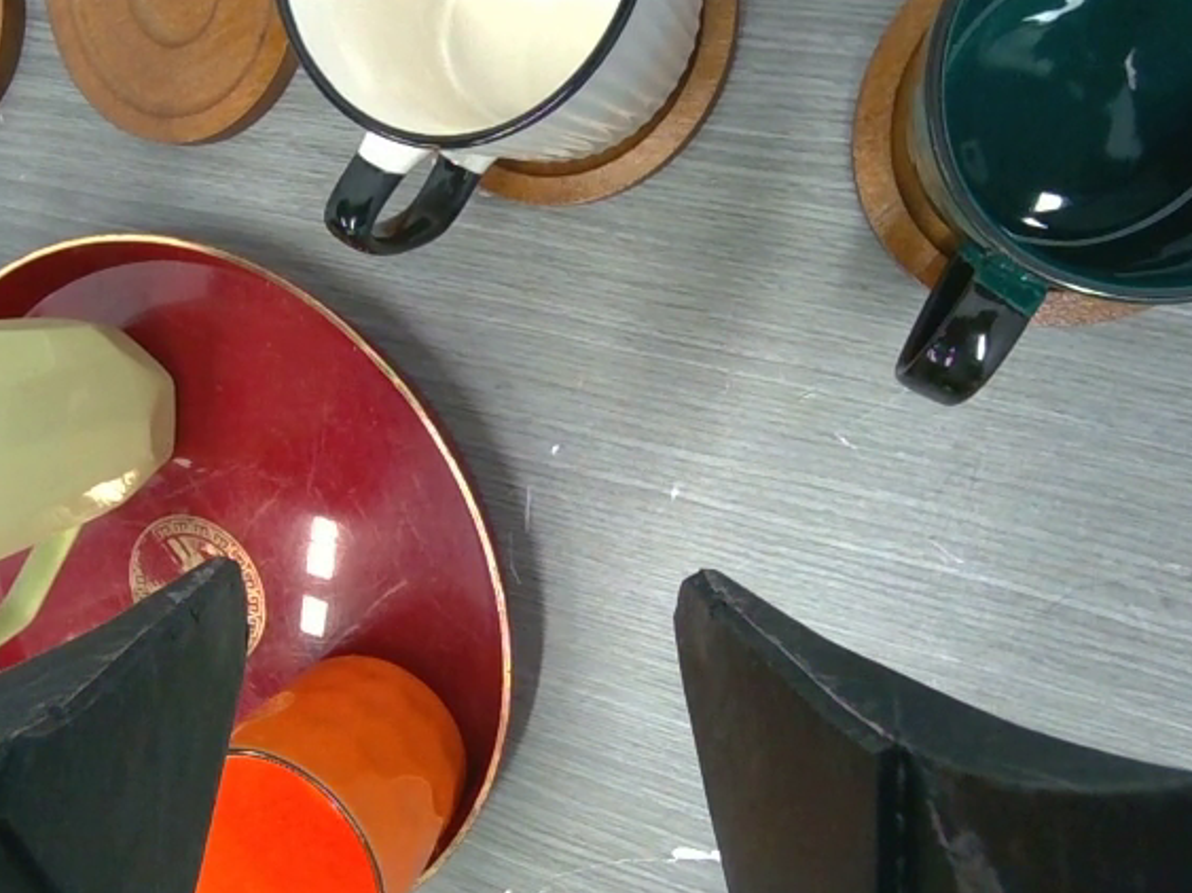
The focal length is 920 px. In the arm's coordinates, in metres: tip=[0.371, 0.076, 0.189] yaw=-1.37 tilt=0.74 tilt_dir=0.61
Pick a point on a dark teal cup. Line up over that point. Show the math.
Dark teal cup: pixel (1146, 140)
Where the gripper would land: (642, 422)
Error right in the image ≈ 0.132 m
Error up in the image ≈ 0.084 m
Image right, in the arm's axes = (cos(yaw), sin(yaw)) = (cos(-1.37), sin(-1.37)) = (0.199, -0.980)
Image up, in the arm's axes = (-sin(yaw), cos(yaw)) = (0.980, 0.199)
Move = error right × image right + error up × image up = 0.132 × (0.199, -0.980) + 0.084 × (0.980, 0.199) = (0.109, -0.113) m
Goal = tip + move = (0.371, 0.076) + (0.109, -0.113) = (0.480, -0.037) m
Distance to move = √(0.109² + (-0.113)²) = 0.157 m
Lined up before moving (within 0.02 m)? 0.157 ≥ 0.02, so no
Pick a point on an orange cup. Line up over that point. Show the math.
Orange cup: pixel (341, 777)
Where the gripper would land: (642, 422)
Error right in the image ≈ -0.080 m
Error up in the image ≈ -0.109 m
Image right, in the arm's axes = (cos(yaw), sin(yaw)) = (cos(-1.37), sin(-1.37)) = (0.199, -0.980)
Image up, in the arm's axes = (-sin(yaw), cos(yaw)) = (0.980, 0.199)
Move = error right × image right + error up × image up = -0.080 × (0.199, -0.980) + (-0.109) × (0.980, 0.199) = (-0.123, 0.057) m
Goal = tip + move = (0.371, 0.076) + (-0.123, 0.057) = (0.248, 0.133) m
Distance to move = √((-0.123)² + 0.057²) = 0.136 m
Lined up before moving (within 0.02 m)? 0.136 ≥ 0.02, so no
